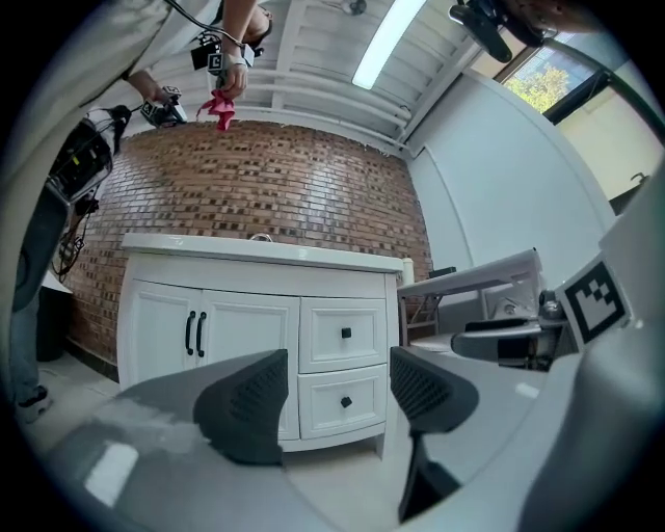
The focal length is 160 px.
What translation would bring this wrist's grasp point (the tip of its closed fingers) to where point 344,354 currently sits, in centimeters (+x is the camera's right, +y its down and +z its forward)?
(2.1, 20.8, 32.7)

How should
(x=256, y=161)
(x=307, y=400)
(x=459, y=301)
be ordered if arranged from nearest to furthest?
1. (x=307, y=400)
2. (x=459, y=301)
3. (x=256, y=161)

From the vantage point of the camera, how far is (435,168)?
46.38 inches

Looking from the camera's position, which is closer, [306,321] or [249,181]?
[306,321]

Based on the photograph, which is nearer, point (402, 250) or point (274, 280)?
point (274, 280)

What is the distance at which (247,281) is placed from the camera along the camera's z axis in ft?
1.38

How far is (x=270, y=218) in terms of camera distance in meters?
0.97

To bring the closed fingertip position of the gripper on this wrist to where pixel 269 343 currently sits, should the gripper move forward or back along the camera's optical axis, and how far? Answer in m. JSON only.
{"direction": "forward", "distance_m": 0.282}

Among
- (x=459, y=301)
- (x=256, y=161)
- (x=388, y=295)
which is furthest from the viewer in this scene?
(x=256, y=161)

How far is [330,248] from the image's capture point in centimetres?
101.8

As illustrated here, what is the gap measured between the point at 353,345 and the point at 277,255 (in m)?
0.35

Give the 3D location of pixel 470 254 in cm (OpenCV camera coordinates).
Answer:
(96.6, -10.2, 91.7)

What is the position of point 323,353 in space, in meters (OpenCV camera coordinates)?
(-0.033, 0.249, 0.422)

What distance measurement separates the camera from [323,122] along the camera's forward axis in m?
1.34

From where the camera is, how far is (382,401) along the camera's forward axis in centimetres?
42.1

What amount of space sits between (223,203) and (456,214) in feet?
5.68

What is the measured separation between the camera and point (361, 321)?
18.78 inches

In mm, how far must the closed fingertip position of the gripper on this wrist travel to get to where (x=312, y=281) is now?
369

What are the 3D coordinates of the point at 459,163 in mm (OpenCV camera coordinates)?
(1035, -870, 951)

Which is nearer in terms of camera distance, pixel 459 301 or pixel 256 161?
pixel 459 301

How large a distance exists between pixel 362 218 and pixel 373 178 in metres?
0.51

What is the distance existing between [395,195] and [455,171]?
0.57 m

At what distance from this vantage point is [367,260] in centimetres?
50.3

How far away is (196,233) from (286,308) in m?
0.91

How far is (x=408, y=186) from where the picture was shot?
1.41 meters

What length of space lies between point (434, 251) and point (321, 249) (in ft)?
3.82

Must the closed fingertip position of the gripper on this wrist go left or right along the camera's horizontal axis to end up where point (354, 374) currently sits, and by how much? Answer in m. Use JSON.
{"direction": "right", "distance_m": 0.053}
